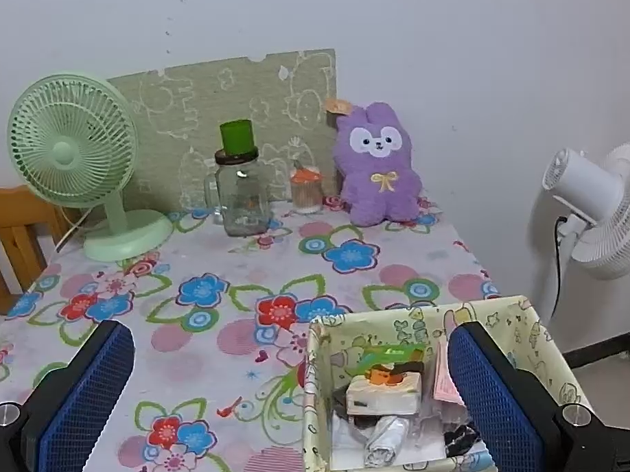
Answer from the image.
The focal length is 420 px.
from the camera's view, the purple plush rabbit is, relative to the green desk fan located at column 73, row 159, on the right.
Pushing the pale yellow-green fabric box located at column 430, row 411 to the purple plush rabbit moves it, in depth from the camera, farther
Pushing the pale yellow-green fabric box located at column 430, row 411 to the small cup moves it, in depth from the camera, farther
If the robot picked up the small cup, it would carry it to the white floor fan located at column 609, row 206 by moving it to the right in the frame.
